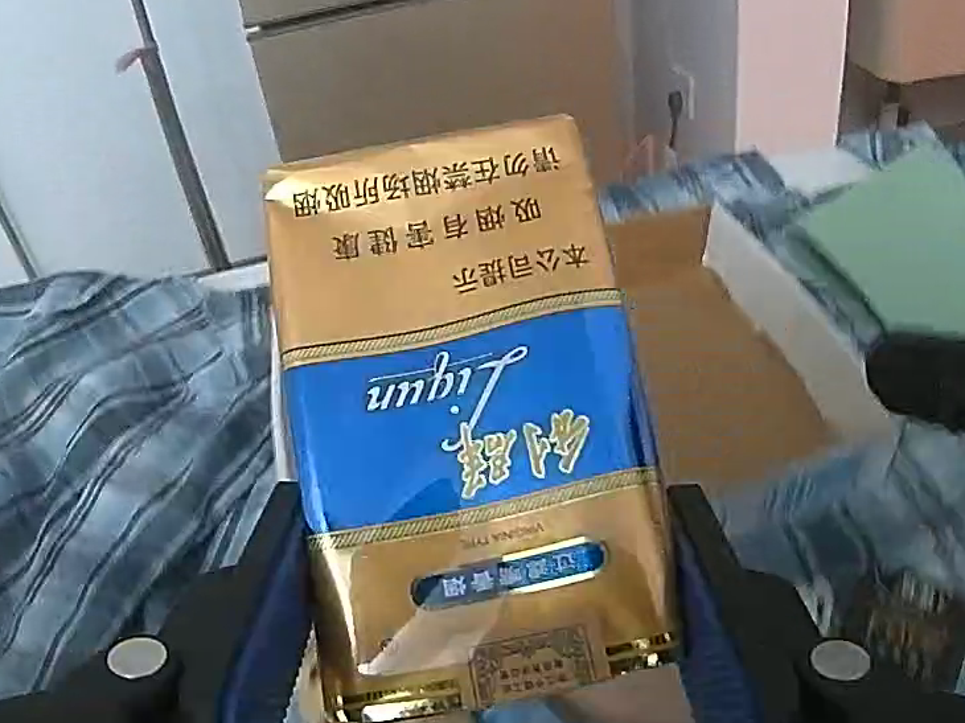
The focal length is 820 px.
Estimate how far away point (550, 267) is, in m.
0.12
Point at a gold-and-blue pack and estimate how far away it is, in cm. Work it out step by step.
Location: (456, 350)
Endpoints: (291, 446), (641, 395)
Size in pixels = √((641 − 291)² + (446 − 395)²) = 354 px
Real size ≈ 4.9 cm
Distance = focal length × real size ÷ size in pixels = 820 × 4.9 ÷ 354 = 11.4 cm
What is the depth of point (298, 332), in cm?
11.4
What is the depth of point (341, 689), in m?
0.10
